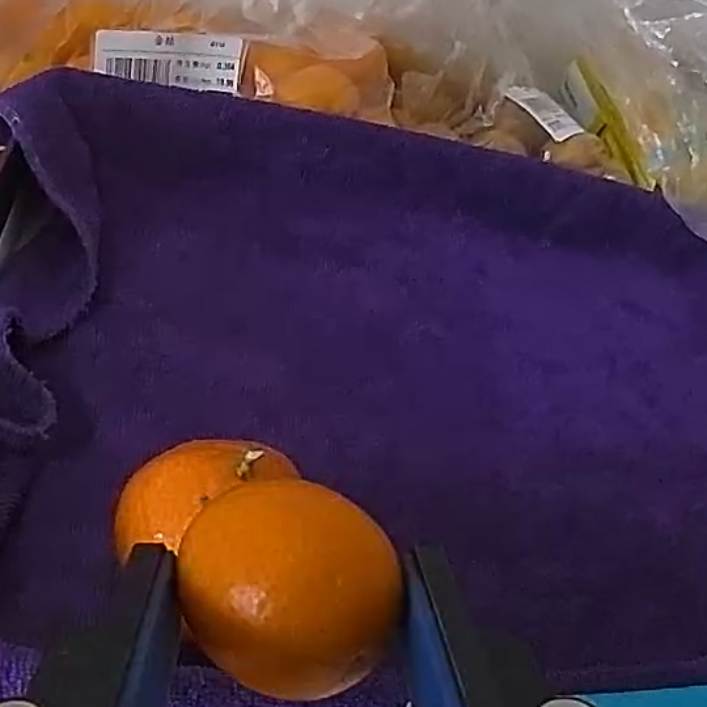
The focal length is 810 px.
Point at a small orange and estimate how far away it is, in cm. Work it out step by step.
Pixel: (157, 503)
Edge pixels: (114, 533), (262, 444)
Apparent span = sqrt((262 - 114)^2 + (533 - 444)^2) = 173 px
Real span ≈ 3.5 cm
Distance = focal length * real span / apparent span = 810 * 3.5 / 173 = 16.4 cm
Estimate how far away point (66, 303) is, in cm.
22.0
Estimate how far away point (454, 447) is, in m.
0.23
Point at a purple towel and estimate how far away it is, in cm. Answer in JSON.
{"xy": [499, 348], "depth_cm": 26.2}
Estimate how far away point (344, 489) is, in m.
0.21
